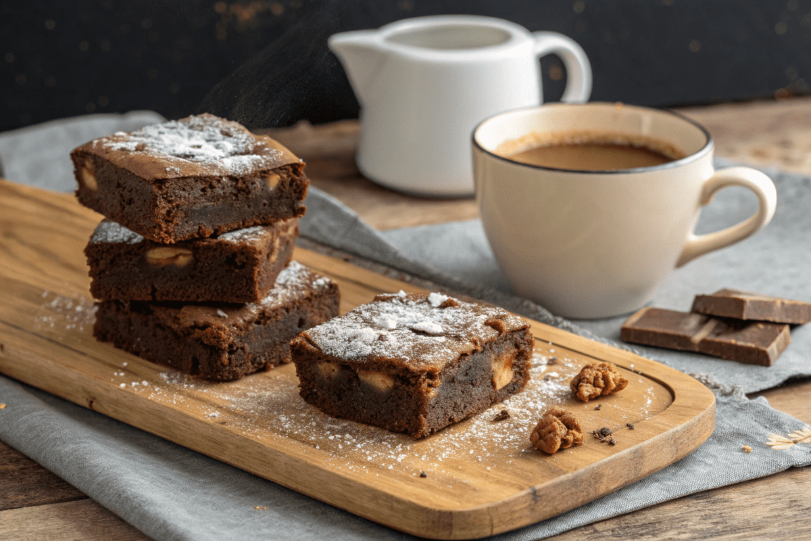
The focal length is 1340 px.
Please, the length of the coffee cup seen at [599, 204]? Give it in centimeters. 11.5
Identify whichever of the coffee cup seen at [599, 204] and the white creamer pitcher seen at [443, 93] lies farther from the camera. white creamer pitcher
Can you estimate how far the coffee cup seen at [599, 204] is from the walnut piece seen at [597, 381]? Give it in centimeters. 7.7
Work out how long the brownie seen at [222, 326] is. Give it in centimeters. 8.5
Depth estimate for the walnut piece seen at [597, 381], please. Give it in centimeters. 45.5
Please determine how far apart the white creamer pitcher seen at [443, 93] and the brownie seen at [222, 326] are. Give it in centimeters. 20.9
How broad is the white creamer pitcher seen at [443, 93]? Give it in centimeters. 10.7
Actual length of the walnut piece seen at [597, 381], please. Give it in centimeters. 1.8
